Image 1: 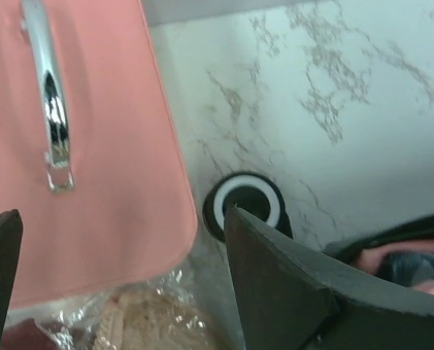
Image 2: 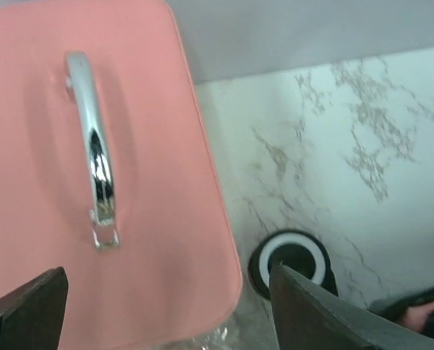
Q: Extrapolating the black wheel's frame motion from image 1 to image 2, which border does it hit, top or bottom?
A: bottom
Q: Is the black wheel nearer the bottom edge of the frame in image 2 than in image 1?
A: yes
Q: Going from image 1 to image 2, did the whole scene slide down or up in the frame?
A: down
